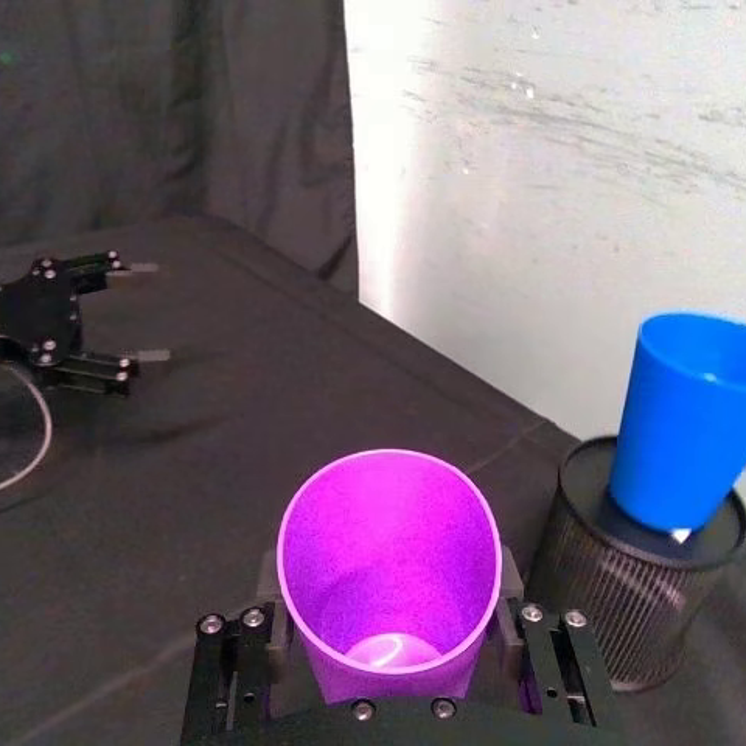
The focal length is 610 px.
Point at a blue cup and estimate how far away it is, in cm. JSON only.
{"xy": [714, 381], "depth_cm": 22.2}
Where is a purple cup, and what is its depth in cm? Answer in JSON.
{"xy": [390, 550], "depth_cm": 17.5}
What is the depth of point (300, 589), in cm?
16.1
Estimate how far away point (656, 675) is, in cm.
30.6
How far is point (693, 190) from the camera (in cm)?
60.4
